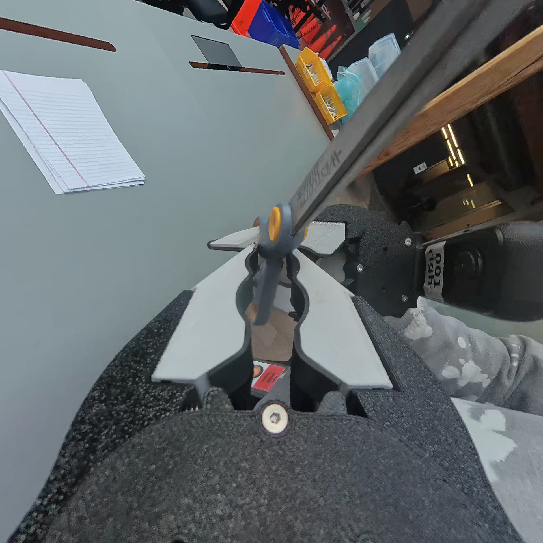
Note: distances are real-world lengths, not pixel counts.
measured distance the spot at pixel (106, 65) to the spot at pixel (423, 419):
70.4cm
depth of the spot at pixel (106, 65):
45.6cm
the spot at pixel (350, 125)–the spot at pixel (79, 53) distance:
63.3cm
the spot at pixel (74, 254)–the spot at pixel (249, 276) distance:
34.6cm
